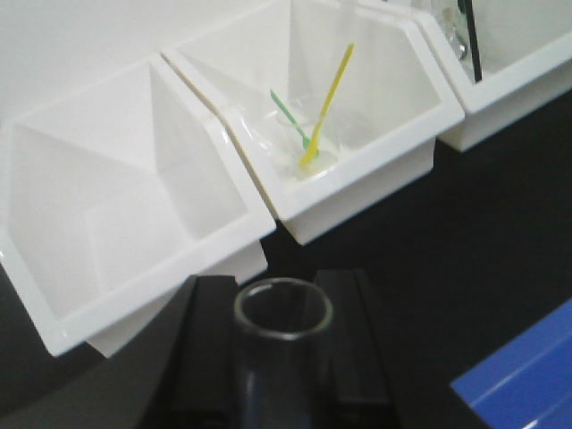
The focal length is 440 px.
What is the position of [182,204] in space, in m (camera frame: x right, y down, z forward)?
(-0.087, 0.009, 0.416)

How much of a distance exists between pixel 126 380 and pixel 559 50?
38.3cm

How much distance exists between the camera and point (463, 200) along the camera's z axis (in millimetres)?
334

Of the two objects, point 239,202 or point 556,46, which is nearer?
point 239,202

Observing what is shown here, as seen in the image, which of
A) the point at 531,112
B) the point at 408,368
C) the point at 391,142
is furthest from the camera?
the point at 531,112

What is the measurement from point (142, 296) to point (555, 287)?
0.807 feet

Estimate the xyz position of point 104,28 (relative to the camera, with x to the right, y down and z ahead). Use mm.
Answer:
(-154, -151, 399)

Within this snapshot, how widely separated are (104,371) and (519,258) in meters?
0.278

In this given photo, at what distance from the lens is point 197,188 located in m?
0.402

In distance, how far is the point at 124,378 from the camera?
72mm

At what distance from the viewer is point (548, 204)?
31.0 centimetres

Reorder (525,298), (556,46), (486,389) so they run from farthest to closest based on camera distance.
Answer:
(556,46) > (525,298) > (486,389)

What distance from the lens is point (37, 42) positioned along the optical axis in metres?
0.382

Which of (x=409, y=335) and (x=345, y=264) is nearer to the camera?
(x=409, y=335)

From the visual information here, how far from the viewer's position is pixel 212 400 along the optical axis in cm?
7.3

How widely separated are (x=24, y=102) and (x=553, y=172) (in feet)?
1.459

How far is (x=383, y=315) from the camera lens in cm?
10.0

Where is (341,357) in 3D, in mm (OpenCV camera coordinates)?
(13, 32, 88)

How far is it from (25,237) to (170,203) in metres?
0.157

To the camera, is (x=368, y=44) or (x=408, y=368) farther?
(x=368, y=44)

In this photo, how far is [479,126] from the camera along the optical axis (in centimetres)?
36.1

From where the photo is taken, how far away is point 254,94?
0.478 meters

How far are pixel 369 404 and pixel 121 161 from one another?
1.372 ft
